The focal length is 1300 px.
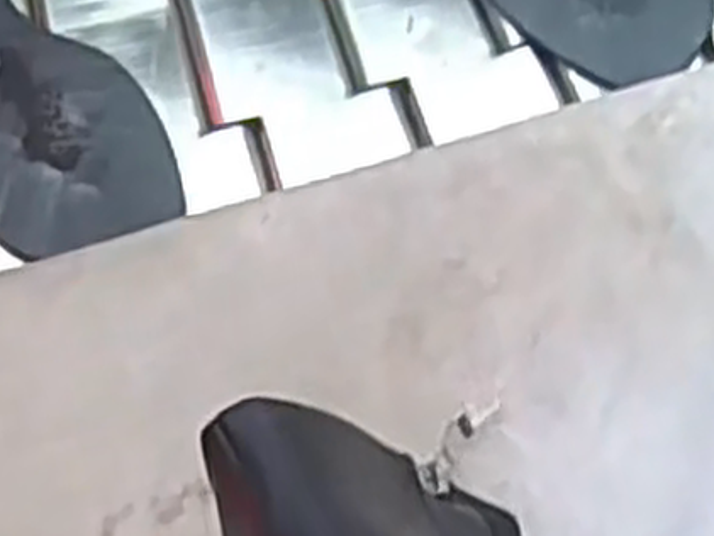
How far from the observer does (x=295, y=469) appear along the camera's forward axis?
0.313 m

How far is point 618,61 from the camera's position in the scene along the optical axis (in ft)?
1.742

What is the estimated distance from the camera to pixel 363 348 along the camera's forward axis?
0.424 meters

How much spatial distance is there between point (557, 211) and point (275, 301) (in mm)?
100

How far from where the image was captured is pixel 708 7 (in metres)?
0.546

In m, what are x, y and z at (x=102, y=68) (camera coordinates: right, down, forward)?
(-0.108, -0.085, 0.551)

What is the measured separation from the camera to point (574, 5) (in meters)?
0.550

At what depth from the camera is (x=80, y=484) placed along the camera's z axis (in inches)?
16.03

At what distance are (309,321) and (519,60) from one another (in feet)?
0.583

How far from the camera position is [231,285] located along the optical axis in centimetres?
43.8

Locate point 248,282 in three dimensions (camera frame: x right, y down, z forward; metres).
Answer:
(-0.036, 0.004, 0.438)

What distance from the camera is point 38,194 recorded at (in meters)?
0.520

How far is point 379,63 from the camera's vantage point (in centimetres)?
55.2

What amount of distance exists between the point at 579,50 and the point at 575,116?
0.281 feet

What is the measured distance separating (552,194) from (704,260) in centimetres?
5.5

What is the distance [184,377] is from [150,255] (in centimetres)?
4.7

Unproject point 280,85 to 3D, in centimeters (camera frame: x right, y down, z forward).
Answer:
(-3.2, -7.8, 54.8)

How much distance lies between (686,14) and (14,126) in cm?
28.5
